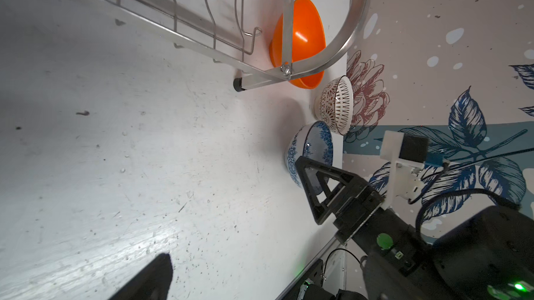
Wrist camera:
Hey, if I want the gripper to keep clear of the plain orange bowl at (309,41), should it head down or up in the picture?

Down.

in the photo, which way should the gripper shift sideways to get in line with the plain orange bowl at (309,41)?

Right.

In this gripper-camera shot, is the blue-patterned bowl at (319,140) positioned more than 7 in from the fingertips, measured point to point? Return a boolean.

True

